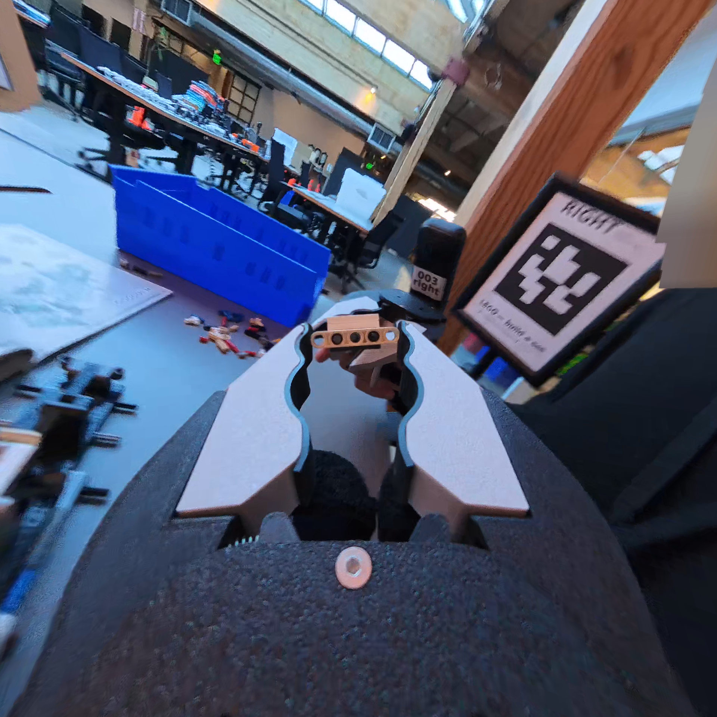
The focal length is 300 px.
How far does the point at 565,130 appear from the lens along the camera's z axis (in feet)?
2.105

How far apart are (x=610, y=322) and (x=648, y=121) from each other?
3096mm

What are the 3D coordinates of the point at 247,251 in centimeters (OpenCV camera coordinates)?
(-15.2, -14.7, 41.3)

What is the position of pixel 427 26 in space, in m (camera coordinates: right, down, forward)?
(0.927, -4.440, 4.026)

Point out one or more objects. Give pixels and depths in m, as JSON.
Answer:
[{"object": "short tan holed beam", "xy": [355, 337], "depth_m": 0.135}]

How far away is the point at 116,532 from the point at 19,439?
0.486 ft

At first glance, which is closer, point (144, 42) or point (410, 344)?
point (410, 344)

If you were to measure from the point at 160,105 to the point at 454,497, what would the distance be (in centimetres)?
363.8

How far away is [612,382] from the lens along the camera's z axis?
0.274 metres

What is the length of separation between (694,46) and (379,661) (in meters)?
3.935

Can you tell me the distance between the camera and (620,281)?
0.474 metres

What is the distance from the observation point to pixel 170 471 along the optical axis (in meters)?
0.069

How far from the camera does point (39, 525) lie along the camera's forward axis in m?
0.138

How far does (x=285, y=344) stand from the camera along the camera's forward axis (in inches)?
4.61

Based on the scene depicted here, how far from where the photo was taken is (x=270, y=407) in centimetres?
8.7

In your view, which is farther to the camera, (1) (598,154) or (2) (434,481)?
(1) (598,154)

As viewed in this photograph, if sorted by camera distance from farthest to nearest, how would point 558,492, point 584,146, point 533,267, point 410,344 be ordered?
point 584,146 → point 533,267 → point 410,344 → point 558,492

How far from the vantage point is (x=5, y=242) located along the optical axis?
1.044 ft
